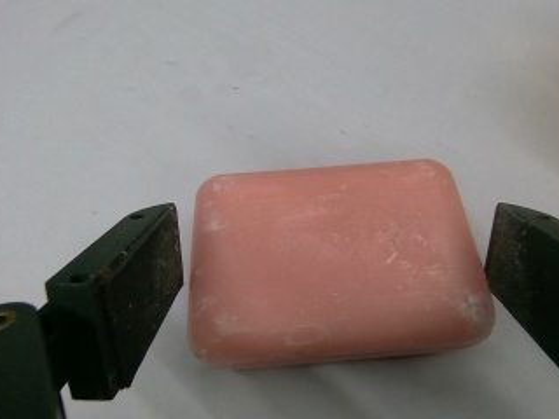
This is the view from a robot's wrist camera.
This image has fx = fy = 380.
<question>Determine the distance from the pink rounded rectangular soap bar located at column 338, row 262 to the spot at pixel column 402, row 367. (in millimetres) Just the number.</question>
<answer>50</answer>
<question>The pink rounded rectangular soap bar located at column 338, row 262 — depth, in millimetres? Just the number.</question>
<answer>85</answer>
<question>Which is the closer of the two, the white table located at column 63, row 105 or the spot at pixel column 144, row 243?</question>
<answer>spot at pixel column 144, row 243</answer>
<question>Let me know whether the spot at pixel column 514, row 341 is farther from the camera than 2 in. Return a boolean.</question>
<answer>True</answer>
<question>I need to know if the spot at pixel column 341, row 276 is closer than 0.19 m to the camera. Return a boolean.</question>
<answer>True</answer>
